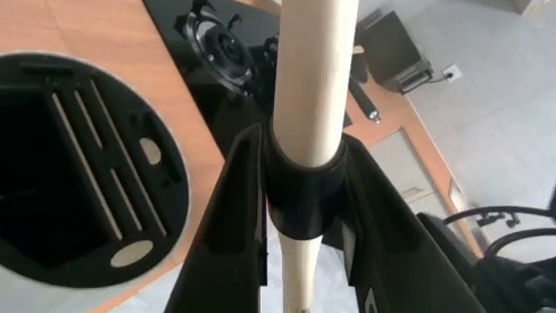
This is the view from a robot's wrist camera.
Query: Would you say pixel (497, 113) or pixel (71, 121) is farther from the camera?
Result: Pixel (497, 113)
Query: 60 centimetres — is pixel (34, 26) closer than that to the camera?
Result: Yes
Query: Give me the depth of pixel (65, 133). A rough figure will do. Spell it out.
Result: Nineteen centimetres
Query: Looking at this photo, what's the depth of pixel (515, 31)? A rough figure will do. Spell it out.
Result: Two hundred two centimetres
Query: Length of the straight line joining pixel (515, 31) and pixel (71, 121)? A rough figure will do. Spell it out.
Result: Two hundred forty-one centimetres
